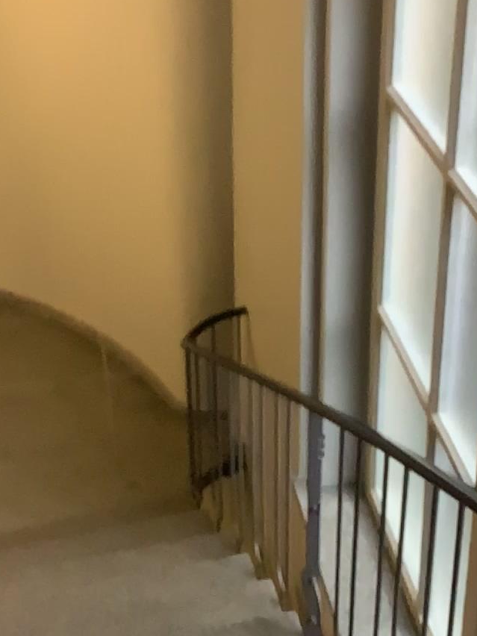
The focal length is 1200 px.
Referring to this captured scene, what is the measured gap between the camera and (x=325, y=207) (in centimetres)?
435

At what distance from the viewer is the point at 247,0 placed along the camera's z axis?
179 inches

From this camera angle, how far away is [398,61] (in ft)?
11.5

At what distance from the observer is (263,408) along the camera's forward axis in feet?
14.6

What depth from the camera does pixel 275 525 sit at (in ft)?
14.4

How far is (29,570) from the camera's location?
195 inches

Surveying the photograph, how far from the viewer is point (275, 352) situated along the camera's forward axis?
197 inches
